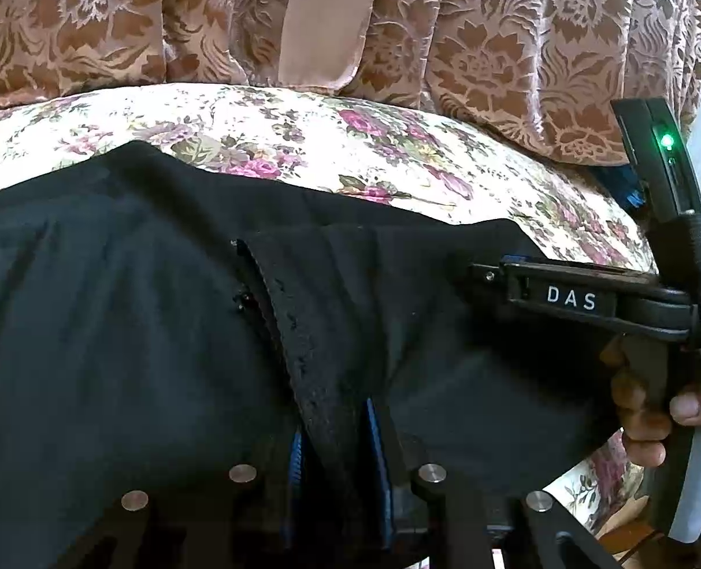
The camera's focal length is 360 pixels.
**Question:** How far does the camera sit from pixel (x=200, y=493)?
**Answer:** Roughly 2.5 inches

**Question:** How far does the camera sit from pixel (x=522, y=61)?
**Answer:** Roughly 18.3 inches

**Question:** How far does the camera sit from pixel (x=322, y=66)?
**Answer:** Roughly 17.0 inches

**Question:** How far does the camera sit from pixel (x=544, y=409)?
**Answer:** Roughly 6.2 inches

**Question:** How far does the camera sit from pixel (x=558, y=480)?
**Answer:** Roughly 6.0 inches

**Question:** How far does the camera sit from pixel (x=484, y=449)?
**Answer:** Roughly 5.4 inches

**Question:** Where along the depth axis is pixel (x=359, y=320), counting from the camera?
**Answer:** Roughly 5.8 inches

